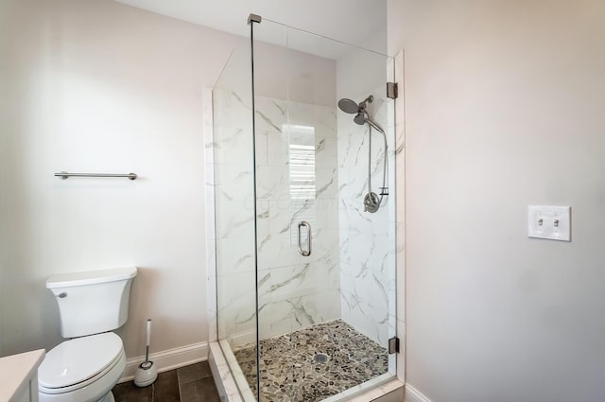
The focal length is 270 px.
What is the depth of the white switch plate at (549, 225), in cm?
101.4
